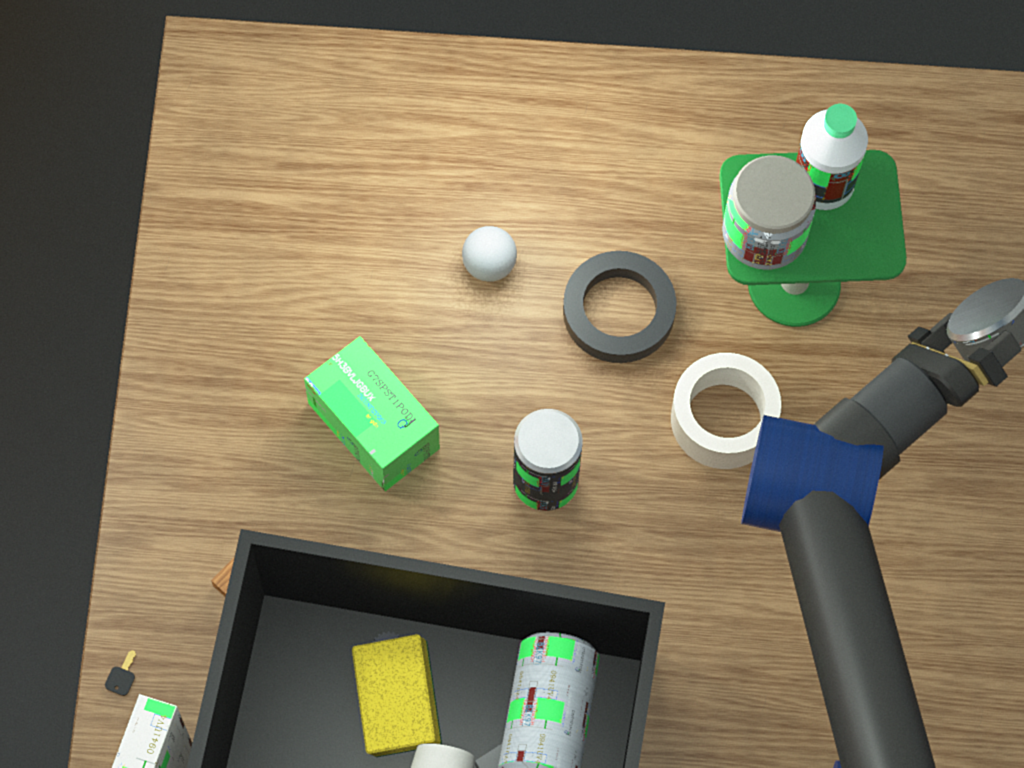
### So how far away from us is the bottle at 833,154 in this picture? Round it.
2.5 m

### In this picture, how far from the camera is the surface at 802,86? Round it.
2.9 m

### distance camera the box at 372,413
Round it.
2.6 m

### what is distance of the surface at 448,662 to the camera
Round it.
2.6 m

### Tell me the distance from the camera to the surface at 326,417. Round it.
2.7 m

### How far into the scene is the surface at 871,71, counting from the camera? Round it.
2.9 m

### The sponge at 396,695 — depth? Round it.
2.6 m

### How far is the surface at 851,483 from me, looking through this camera? Round it.
2.3 m

